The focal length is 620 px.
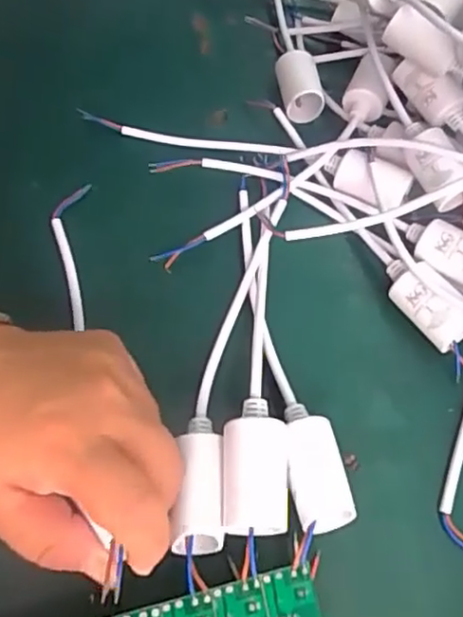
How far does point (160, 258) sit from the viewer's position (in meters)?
0.35

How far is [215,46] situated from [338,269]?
197mm

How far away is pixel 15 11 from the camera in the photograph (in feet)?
1.50

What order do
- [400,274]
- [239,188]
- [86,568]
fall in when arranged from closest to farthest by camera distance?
[86,568]
[400,274]
[239,188]

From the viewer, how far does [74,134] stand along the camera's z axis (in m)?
0.38

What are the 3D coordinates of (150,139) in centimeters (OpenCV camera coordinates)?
(-5.2, -10.9, 39.0)

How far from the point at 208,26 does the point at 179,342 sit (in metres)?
0.24

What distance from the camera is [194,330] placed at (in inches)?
14.11

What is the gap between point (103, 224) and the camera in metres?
0.36

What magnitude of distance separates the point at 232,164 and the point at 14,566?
230mm

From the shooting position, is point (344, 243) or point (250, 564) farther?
point (344, 243)

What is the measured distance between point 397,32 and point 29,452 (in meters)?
0.28

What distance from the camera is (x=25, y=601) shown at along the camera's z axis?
28.1cm

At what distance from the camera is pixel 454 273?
325mm

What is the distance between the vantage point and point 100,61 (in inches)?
17.03

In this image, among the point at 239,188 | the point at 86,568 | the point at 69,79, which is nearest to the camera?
the point at 86,568

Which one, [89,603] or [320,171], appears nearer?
[89,603]

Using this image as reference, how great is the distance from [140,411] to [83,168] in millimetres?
178

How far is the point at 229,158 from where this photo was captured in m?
0.38

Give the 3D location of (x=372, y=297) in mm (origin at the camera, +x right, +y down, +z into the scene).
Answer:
(80, -7, 347)

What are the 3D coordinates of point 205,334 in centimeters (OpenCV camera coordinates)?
(-1.4, 1.3, 35.9)

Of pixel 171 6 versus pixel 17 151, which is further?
pixel 171 6

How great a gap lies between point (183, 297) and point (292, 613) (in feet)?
0.53
